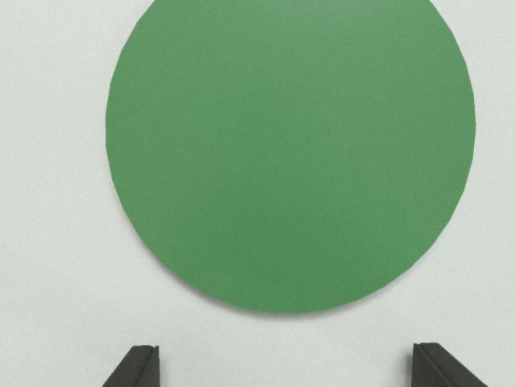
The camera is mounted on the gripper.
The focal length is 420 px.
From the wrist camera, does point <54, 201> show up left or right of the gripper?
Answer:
Left
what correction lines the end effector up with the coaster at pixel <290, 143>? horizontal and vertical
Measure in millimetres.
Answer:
1 mm to the right, 60 mm up
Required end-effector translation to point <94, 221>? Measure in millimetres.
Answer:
51 mm to the left, 39 mm up, 7 mm forward
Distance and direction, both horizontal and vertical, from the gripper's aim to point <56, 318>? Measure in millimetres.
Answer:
63 mm to the left, 12 mm up
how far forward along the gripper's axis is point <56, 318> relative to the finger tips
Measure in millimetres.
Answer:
Roughly 7 mm
